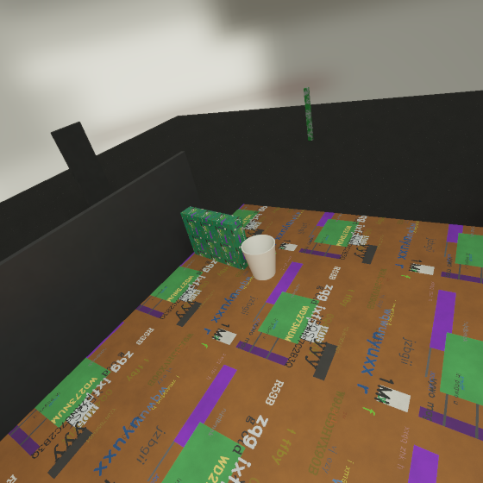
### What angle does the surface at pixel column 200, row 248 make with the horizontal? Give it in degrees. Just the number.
90

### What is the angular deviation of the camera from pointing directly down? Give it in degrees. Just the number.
57

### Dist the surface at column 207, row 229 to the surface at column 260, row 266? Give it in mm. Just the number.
199

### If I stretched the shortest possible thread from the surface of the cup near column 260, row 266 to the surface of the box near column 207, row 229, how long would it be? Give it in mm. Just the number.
16

